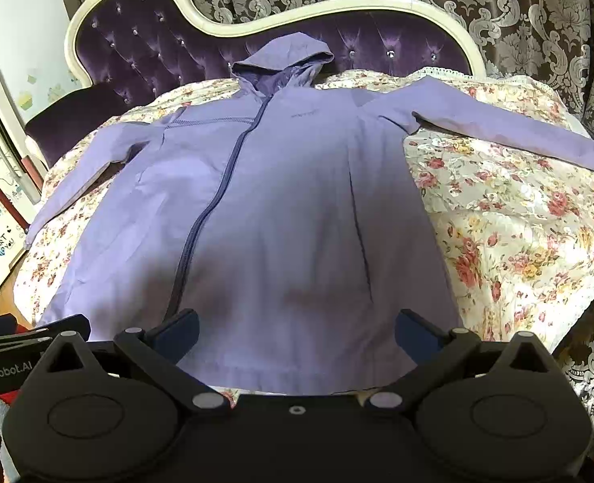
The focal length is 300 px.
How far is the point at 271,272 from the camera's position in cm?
24.1

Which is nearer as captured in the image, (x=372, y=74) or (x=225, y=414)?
(x=225, y=414)

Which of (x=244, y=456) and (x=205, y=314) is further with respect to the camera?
(x=205, y=314)

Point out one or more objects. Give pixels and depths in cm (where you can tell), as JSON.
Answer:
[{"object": "floral bedspread", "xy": [509, 237]}, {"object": "damask-patterned curtain", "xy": [538, 30]}, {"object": "tufted purple headboard", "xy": [154, 47], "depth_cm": 63.4}, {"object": "hood", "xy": [283, 63], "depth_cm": 52.4}]

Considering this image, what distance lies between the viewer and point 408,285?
20.9 cm

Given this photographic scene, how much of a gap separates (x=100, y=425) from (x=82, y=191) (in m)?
0.44

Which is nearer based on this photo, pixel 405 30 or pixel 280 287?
pixel 280 287

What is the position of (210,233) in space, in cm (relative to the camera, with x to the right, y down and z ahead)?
(-8.6, -0.9, 29.4)

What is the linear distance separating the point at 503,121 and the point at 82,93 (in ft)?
3.27

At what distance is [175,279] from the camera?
0.25 meters

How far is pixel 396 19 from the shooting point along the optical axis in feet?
1.58

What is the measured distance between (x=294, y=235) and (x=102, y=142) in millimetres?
360

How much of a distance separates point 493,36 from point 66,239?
2.768 feet

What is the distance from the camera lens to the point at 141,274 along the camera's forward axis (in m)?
0.26

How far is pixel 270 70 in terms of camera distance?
0.53 meters

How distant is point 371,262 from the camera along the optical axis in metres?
0.23

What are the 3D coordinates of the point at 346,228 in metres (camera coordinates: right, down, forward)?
(0.043, -0.012, 0.264)

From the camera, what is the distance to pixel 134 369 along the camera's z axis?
0.07m
